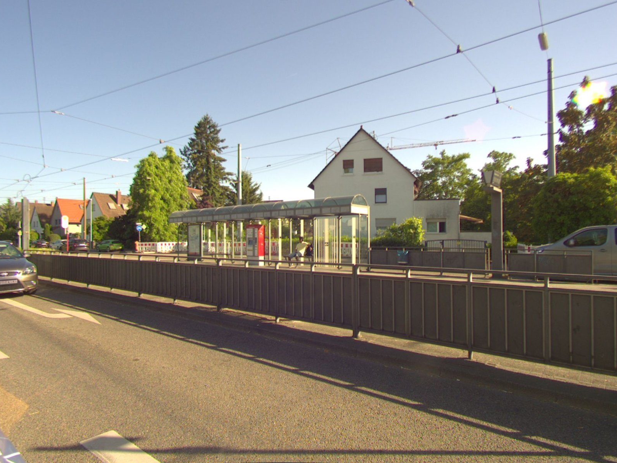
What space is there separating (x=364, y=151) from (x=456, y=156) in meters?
25.0

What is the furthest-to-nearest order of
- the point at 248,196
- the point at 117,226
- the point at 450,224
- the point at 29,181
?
the point at 248,196
the point at 117,226
the point at 450,224
the point at 29,181

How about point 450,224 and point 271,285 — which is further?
point 450,224

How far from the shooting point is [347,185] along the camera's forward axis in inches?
1451

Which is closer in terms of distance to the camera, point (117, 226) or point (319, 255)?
point (319, 255)

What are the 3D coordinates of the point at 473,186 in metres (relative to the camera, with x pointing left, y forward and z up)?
(-22.00, 52.96, 5.83)

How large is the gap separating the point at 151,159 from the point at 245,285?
153ft

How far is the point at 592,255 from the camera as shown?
42.6 feet

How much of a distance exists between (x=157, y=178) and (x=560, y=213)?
39928mm

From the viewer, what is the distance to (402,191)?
35715mm

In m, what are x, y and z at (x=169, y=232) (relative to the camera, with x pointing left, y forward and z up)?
(16.83, 45.83, -0.14)

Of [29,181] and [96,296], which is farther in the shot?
[29,181]

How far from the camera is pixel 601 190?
18.8m

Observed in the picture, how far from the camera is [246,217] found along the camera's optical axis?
59.6 feet

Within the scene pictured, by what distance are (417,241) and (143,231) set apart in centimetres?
3142

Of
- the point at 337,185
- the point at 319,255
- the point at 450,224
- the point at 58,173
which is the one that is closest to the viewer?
the point at 319,255

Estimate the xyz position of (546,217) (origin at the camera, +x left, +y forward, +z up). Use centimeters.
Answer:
(-1197, 2017, 69)

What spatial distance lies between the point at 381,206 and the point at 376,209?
0.52 metres

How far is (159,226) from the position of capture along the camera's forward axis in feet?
146

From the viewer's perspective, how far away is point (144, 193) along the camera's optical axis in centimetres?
4451

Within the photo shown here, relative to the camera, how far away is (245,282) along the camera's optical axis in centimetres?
642

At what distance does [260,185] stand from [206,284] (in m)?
58.7

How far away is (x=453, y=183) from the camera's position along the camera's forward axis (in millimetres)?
58721
